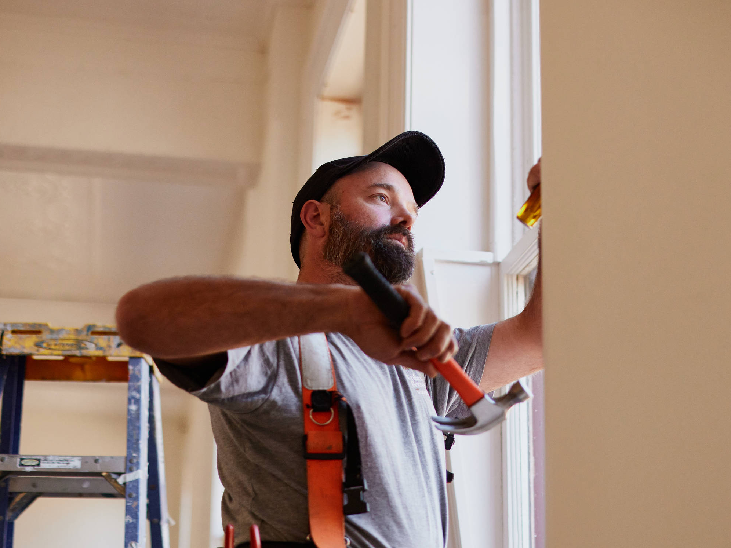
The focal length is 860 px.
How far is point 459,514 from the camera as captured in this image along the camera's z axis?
1934 millimetres

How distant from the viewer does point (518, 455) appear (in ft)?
6.76

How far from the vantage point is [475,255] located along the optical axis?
2.19m

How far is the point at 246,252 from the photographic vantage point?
5053 millimetres

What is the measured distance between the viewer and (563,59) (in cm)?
91

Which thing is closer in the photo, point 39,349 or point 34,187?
point 39,349

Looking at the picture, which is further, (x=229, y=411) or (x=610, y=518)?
(x=229, y=411)

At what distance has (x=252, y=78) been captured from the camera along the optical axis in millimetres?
4665

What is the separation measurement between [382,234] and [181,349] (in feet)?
2.43

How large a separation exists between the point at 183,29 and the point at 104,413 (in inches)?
189

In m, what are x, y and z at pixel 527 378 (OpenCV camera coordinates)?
(0.40, 0.26, 2.12)

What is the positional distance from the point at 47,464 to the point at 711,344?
200cm

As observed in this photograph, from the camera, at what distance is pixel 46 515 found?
7.94 m

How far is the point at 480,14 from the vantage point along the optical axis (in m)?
2.51

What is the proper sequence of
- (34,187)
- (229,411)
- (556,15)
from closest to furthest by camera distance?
(556,15)
(229,411)
(34,187)

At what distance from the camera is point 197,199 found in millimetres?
5277

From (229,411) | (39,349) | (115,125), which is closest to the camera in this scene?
(229,411)

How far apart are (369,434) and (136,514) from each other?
1.15 metres

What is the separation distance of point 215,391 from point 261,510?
0.25 meters

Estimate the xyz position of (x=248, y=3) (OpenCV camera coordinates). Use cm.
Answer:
(-59, -137, 438)

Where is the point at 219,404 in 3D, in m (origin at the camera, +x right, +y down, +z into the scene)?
(-0.22, 0.20, 1.33)

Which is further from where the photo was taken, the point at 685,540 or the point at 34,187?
the point at 34,187

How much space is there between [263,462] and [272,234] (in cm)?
266
